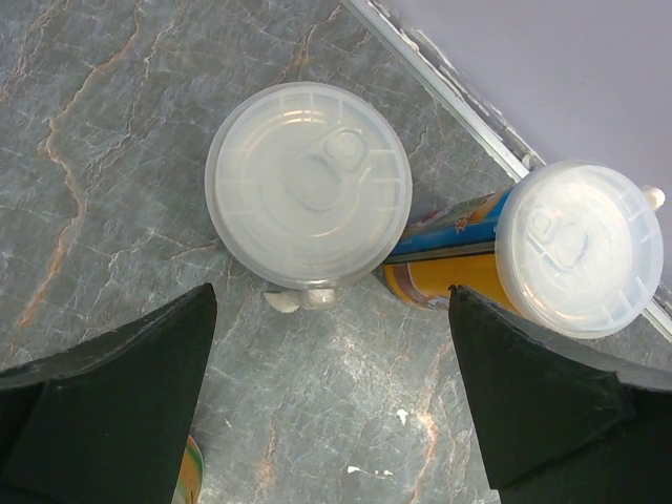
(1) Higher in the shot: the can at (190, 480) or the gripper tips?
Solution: the gripper tips
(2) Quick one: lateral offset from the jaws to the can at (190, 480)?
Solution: 7.3 cm to the left
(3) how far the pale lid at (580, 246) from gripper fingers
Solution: 9.3 cm
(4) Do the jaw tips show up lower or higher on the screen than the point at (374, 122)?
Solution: lower
